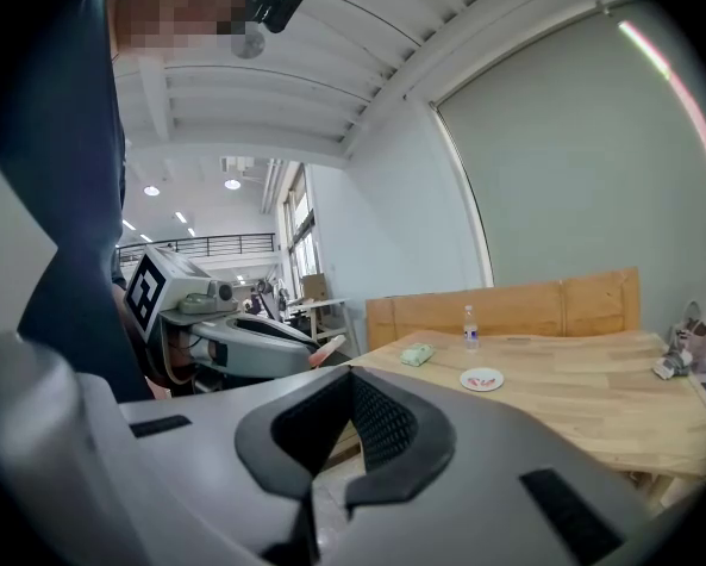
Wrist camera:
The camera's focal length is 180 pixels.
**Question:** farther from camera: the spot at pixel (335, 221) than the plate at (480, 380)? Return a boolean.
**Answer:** true

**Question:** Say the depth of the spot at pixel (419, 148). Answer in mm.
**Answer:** About 1243 mm from the camera.

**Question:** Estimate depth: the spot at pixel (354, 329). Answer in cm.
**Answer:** Looks like 201.9 cm.

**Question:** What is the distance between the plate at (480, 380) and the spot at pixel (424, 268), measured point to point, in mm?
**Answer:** Around 1004 mm, point to point.

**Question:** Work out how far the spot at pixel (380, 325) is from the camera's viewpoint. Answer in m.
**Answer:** I'd say 1.805 m.

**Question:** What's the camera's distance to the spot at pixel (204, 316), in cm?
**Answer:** Its depth is about 14.2 cm.

